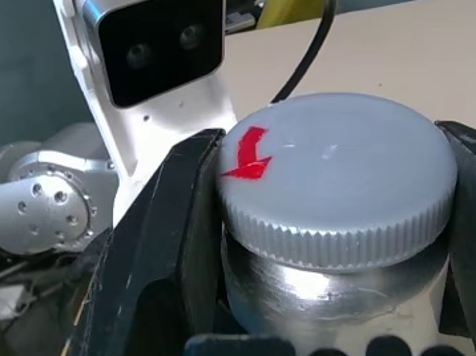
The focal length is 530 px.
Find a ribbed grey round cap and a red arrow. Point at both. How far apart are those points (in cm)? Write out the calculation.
Ribbed grey round cap: pixel (339, 179), depth ≈ 10.5 cm
Red arrow: pixel (250, 166), depth ≈ 10.9 cm
Gap across the image ≈ 1.8 cm
Depth gap = 10.9 - 10.5 = 0.4 cm
Total distance = sqrt(gap across the image^2 + depth gap^2) = sqrt(1.8^2 + 0.4^2) = 1.8 cm
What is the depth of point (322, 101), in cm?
12.8
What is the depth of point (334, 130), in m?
0.117
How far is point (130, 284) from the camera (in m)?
0.078
